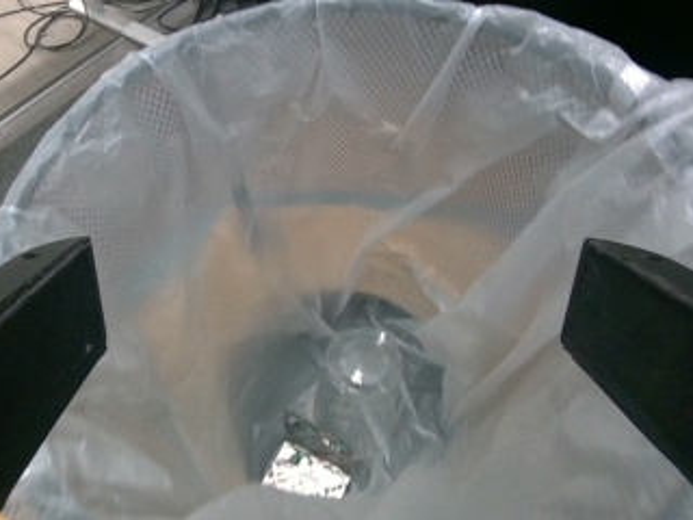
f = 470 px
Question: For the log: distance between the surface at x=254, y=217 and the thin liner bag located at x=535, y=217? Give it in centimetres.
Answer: That's roughly 16.1 centimetres.

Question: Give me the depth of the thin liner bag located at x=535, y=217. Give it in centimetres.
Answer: 22.4 centimetres, roughly.

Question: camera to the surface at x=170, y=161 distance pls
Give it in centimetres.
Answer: The depth is 21.4 centimetres.

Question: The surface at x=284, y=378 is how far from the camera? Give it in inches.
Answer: 14.2 inches from the camera.

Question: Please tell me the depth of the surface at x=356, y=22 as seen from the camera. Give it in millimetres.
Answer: The camera is 207 millimetres from the surface at x=356, y=22.

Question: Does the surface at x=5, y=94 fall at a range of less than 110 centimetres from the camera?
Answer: no

